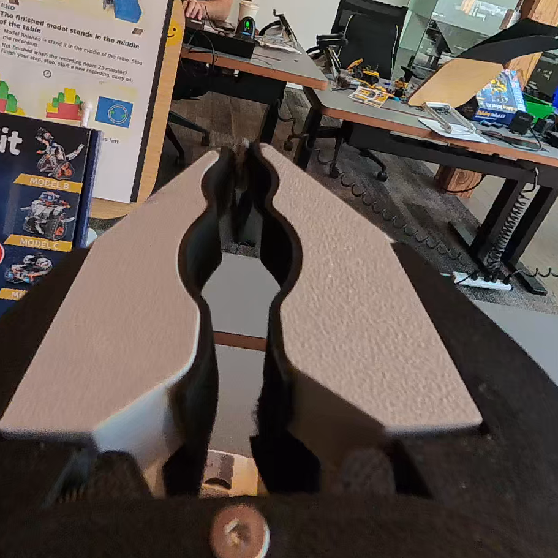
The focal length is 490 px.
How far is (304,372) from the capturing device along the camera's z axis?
75 millimetres

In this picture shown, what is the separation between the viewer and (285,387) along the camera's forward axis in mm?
75

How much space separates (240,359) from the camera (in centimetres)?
54.3

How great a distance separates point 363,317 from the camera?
83 mm

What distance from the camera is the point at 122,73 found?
1.367ft

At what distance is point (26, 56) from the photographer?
39.4 cm

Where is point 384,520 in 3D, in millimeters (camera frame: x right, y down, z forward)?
(10, 24, 58)

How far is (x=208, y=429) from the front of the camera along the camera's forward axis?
0.435 metres

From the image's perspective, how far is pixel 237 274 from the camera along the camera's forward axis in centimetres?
65.9

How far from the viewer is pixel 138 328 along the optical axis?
7.9cm
